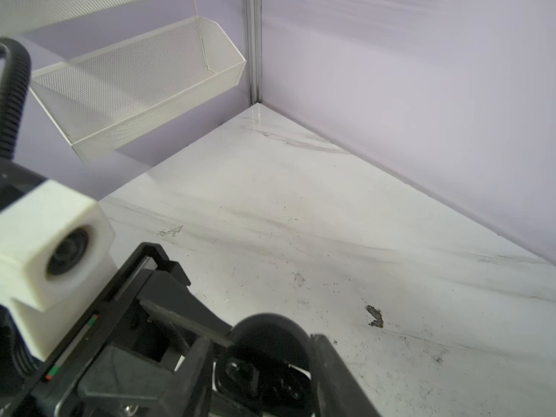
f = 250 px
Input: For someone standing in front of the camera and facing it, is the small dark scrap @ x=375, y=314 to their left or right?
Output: left
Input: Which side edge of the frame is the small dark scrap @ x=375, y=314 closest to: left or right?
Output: right
